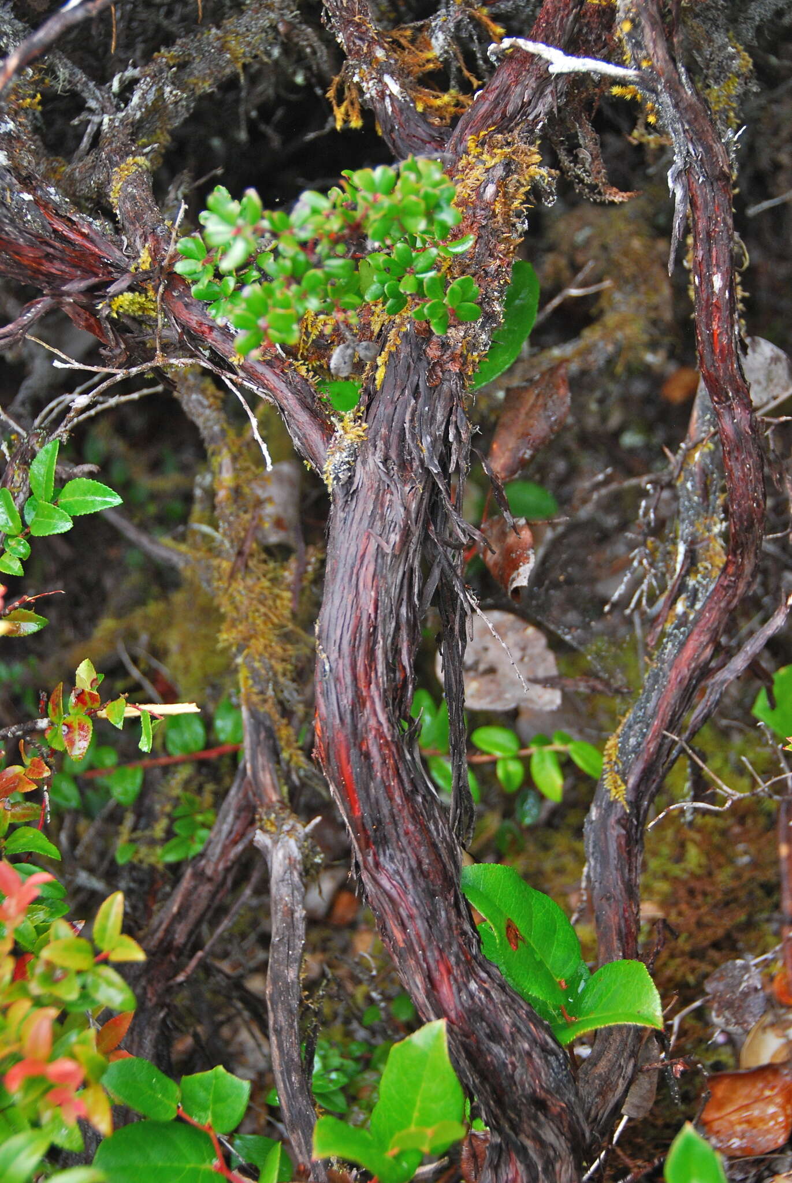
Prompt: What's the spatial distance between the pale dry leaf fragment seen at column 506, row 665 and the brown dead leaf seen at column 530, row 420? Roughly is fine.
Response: Approximately 14 cm.

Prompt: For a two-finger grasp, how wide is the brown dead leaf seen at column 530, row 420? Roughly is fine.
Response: I'd estimate 3 cm.

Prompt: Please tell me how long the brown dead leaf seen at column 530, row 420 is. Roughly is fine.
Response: Looks like 7 cm.

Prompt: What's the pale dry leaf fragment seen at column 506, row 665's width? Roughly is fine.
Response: Roughly 6 cm.

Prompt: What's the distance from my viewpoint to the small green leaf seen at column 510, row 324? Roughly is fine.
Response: The small green leaf seen at column 510, row 324 sits about 47 cm away.

